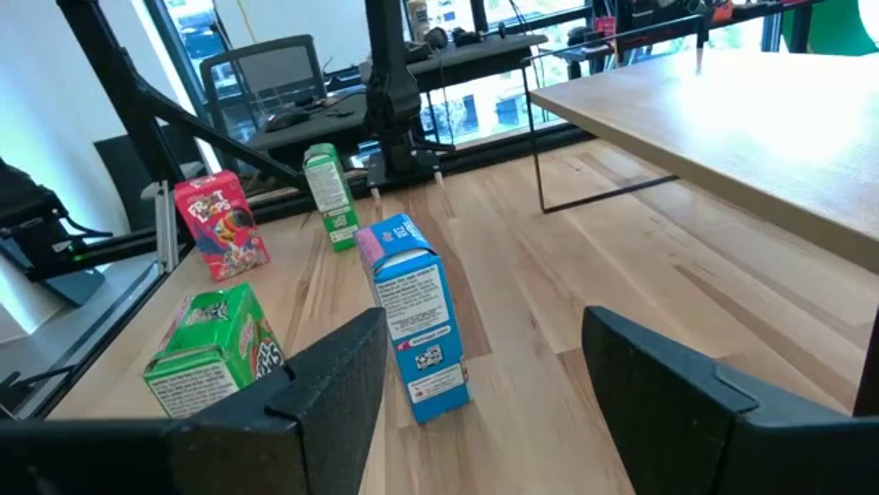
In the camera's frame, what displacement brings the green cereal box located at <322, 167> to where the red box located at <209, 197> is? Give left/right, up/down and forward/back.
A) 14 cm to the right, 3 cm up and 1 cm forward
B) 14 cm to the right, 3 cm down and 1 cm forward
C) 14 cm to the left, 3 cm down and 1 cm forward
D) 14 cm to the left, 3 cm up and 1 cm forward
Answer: C)
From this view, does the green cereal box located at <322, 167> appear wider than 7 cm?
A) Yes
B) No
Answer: B)
